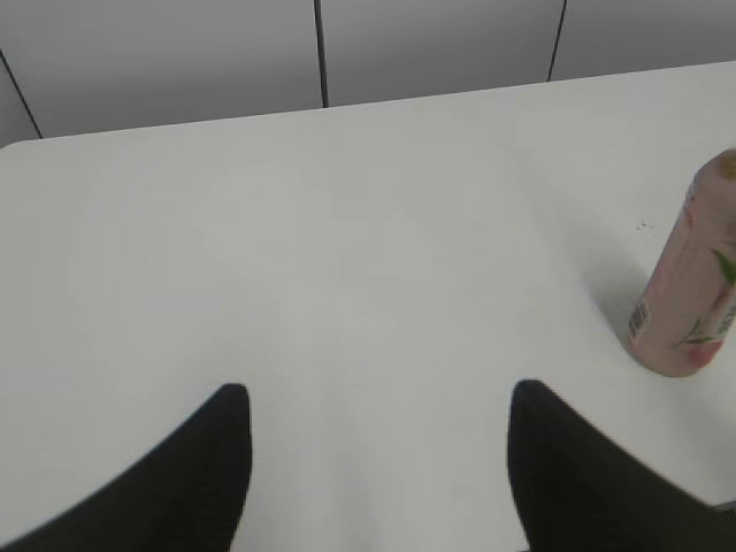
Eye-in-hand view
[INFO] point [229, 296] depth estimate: 0.400 m.
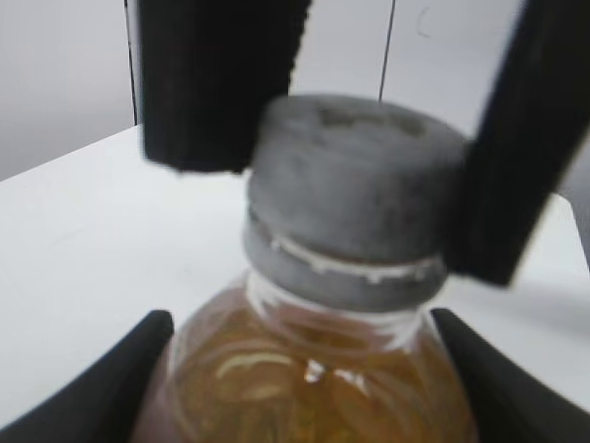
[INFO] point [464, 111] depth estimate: 0.534 m.
